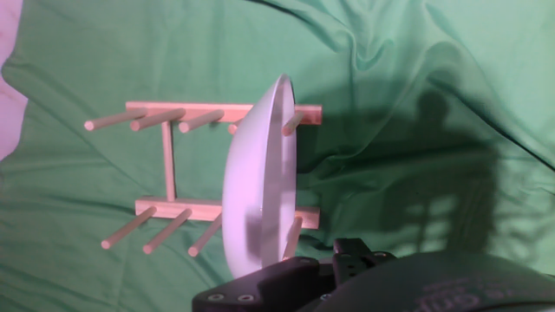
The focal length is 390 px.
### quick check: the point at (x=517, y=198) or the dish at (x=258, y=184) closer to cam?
dish at (x=258, y=184)

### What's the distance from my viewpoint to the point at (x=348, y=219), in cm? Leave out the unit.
43.1

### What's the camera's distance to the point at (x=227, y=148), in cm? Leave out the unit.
43.6

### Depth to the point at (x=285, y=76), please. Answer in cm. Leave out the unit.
31.9

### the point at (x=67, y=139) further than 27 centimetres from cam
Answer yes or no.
Yes.

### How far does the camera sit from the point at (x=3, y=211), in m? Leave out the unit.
0.503

